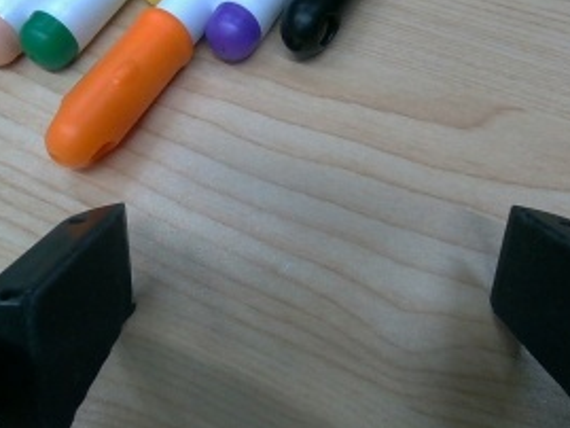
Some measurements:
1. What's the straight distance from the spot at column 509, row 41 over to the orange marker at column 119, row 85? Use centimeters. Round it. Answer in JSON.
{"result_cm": 11}
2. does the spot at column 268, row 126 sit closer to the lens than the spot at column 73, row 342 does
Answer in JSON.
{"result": false}
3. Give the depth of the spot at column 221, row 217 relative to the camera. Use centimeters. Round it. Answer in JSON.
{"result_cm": 11}
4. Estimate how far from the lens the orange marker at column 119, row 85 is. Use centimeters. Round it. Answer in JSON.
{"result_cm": 11}
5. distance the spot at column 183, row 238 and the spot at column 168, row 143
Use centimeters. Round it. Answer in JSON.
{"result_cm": 3}
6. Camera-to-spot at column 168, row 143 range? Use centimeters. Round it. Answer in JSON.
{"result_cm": 12}
